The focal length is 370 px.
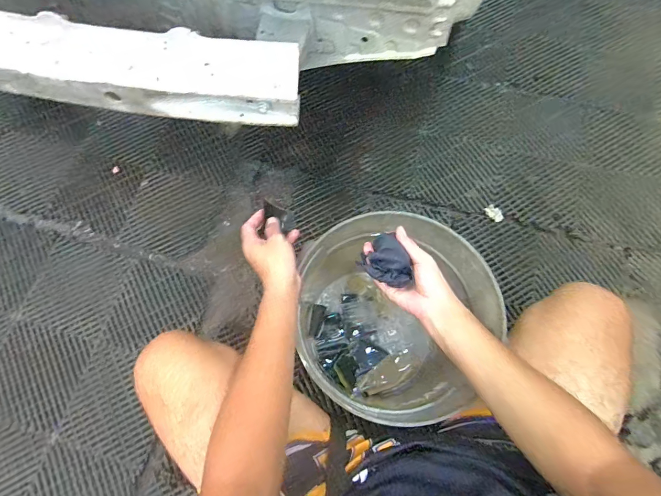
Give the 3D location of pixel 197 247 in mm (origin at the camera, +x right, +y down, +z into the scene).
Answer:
(-322, 0, 874)

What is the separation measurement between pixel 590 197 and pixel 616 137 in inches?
7.66

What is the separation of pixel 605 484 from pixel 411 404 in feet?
0.889

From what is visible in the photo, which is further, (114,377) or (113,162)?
(113,162)

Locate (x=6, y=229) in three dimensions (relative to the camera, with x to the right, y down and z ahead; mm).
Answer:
(-792, -45, 852)

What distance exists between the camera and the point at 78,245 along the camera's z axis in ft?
2.810

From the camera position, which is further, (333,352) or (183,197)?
(183,197)

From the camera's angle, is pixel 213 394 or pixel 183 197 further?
pixel 183 197

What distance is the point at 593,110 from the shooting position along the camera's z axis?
3.377ft

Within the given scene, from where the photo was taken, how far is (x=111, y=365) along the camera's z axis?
0.774 metres

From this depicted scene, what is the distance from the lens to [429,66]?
3.380ft

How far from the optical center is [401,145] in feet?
3.244

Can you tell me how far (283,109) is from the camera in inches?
20.21

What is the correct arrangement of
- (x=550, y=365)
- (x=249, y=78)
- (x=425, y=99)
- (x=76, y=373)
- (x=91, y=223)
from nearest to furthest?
(x=249, y=78)
(x=550, y=365)
(x=76, y=373)
(x=91, y=223)
(x=425, y=99)

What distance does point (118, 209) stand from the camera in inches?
35.03

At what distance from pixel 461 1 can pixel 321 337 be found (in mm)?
610

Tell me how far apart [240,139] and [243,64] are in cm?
51.0

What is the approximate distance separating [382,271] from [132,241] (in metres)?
0.637

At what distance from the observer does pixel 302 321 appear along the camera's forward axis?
0.804m

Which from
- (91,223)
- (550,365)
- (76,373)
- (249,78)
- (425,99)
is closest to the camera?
(249,78)

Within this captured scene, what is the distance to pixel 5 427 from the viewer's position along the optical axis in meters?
0.720

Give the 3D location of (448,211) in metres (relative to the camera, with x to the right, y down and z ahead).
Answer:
(0.286, -0.091, 0.939)

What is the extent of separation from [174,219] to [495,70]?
0.972m
